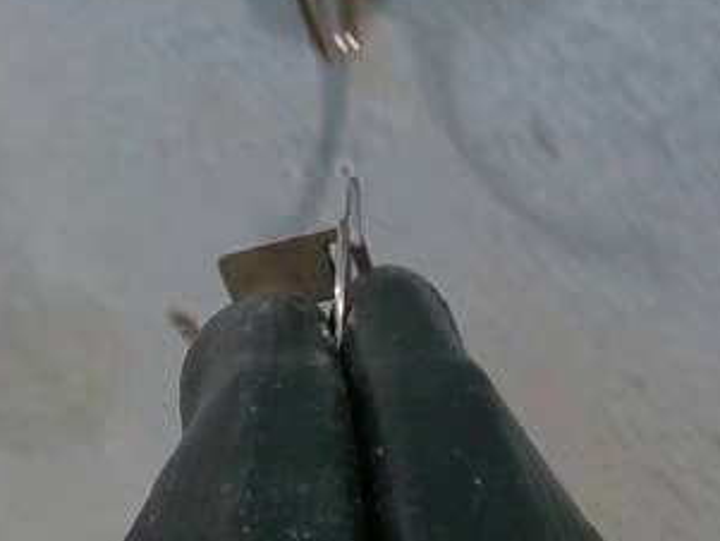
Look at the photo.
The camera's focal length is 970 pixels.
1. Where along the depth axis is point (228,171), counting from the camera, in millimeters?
208 millimeters
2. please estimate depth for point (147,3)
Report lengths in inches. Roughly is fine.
8 inches
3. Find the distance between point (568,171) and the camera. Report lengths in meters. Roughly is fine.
0.17 meters
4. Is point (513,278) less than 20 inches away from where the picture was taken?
yes
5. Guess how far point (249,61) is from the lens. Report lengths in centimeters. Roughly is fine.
20 centimeters
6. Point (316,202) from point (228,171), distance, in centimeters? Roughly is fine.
2 centimeters
